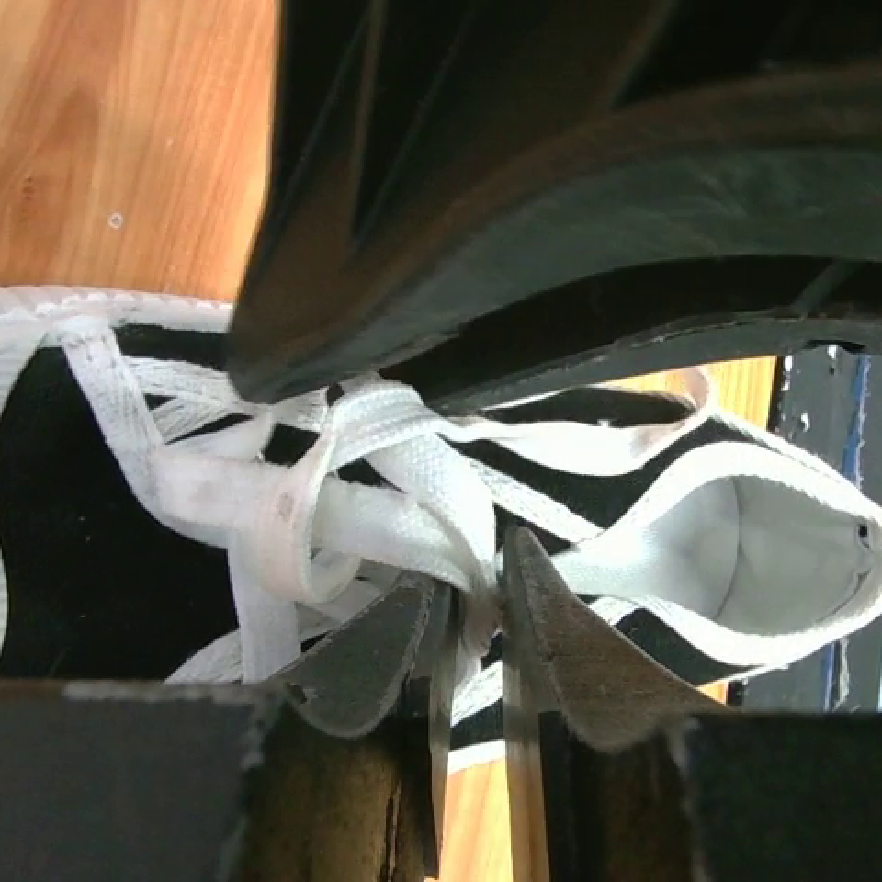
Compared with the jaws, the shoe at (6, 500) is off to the left.
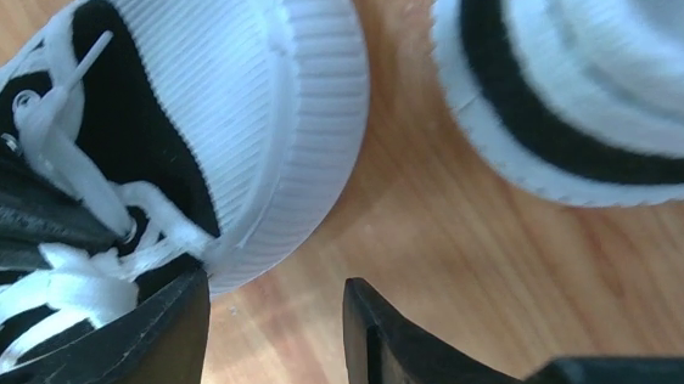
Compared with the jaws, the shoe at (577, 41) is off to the right.
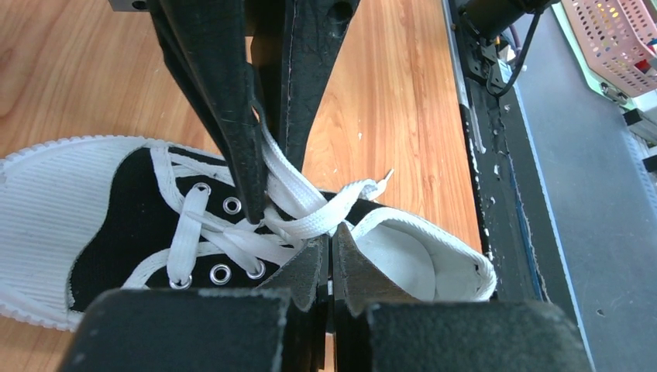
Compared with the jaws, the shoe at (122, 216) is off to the left.
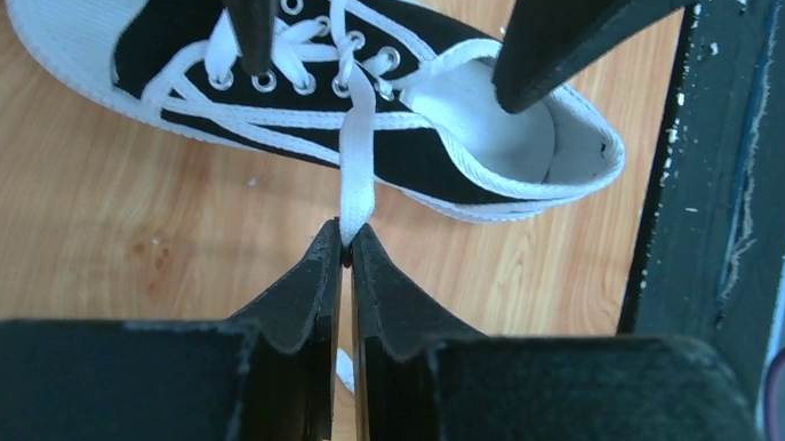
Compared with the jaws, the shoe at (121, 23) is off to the left.
